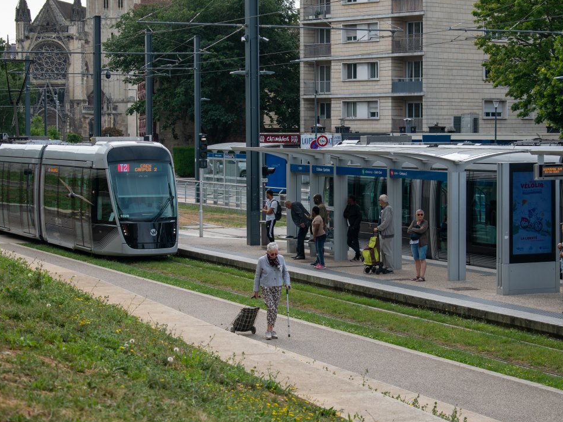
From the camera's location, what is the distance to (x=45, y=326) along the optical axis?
9.82 metres

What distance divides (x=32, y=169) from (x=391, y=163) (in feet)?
37.7

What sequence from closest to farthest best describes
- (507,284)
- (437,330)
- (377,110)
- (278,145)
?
(437,330)
(507,284)
(278,145)
(377,110)

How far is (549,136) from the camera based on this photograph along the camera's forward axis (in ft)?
169

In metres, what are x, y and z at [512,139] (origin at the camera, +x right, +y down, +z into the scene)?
(12.36, -3.84, 47.74)

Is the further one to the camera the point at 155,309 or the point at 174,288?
the point at 174,288

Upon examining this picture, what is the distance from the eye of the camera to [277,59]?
7300cm

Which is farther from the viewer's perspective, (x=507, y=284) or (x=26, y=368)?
(x=507, y=284)

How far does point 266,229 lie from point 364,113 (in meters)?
34.7

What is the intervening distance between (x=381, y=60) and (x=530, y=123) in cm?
1061

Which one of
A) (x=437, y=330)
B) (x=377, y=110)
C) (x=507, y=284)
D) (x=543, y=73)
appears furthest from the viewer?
(x=377, y=110)

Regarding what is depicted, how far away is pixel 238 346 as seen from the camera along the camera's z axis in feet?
39.4

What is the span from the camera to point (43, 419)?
6.48 m

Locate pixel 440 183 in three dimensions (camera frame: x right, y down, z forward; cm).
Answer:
(409, -71, 2294)

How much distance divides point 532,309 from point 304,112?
48997mm

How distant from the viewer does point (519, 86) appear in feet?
143

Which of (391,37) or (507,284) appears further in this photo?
(391,37)

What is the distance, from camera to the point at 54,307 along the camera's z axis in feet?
36.7

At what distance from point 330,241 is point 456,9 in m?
36.5

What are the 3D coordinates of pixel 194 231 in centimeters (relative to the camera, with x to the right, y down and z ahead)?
(-317, 73, 3281)

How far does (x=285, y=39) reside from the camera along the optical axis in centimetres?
7255

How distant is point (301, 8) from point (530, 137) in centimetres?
1913

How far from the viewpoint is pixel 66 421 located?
6496 millimetres
